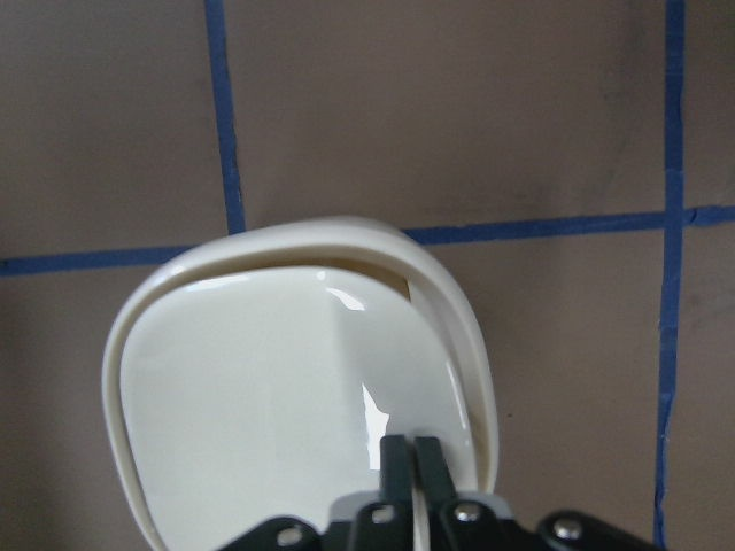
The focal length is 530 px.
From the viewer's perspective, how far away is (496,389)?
310 millimetres

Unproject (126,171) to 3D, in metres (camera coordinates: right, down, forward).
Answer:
(-0.136, -0.055, 0.291)

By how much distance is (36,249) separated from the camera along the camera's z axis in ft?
0.98

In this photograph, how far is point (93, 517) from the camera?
332mm

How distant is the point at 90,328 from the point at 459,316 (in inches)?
9.29

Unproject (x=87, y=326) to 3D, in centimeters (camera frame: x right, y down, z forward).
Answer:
(-16.7, 3.2, 30.8)

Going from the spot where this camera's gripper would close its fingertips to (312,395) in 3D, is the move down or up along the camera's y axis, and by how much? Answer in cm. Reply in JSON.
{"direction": "up", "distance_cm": 2.0}

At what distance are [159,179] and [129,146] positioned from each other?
23mm

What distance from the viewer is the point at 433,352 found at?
16.5 centimetres

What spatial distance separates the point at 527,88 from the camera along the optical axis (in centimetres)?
28.0

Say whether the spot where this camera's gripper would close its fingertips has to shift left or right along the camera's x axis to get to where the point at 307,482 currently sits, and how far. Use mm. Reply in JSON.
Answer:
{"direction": "left", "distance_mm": 34}

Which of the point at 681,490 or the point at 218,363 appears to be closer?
the point at 218,363

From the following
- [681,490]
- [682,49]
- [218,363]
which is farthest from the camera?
[681,490]

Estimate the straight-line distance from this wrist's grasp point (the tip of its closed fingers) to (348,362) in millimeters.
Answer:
38

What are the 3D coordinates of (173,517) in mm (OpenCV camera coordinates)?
(-70, 86, 186)

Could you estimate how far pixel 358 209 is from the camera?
29.3 cm

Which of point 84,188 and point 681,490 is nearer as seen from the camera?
point 84,188

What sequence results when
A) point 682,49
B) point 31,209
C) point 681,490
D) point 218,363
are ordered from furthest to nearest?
point 681,490
point 31,209
point 682,49
point 218,363

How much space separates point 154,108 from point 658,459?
352mm

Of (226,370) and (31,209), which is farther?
(31,209)

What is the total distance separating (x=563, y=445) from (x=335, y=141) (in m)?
0.22

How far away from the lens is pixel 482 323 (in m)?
0.30

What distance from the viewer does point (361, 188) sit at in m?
0.29

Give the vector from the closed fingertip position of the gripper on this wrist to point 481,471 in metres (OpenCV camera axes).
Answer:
(0.026, 0.008, 0.020)

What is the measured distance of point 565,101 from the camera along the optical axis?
28.0 cm

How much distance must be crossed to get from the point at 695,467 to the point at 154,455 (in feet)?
1.00

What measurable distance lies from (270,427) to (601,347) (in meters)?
0.21
